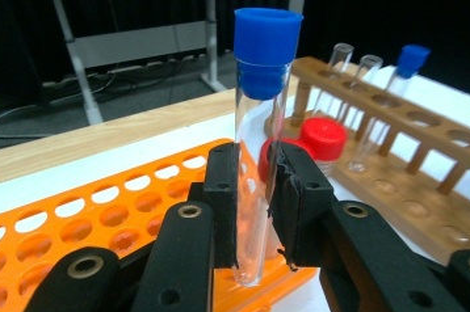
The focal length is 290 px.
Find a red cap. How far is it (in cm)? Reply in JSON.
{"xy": [322, 133], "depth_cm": 12.5}
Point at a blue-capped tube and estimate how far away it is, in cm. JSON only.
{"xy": [268, 26], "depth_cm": 5.3}
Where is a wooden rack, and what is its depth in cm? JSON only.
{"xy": [449, 224], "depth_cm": 21.7}
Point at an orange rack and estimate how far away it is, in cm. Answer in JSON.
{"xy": [105, 214], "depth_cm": 18.1}
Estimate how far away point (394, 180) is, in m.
0.255
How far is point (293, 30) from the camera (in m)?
0.055
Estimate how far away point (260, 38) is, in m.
0.054
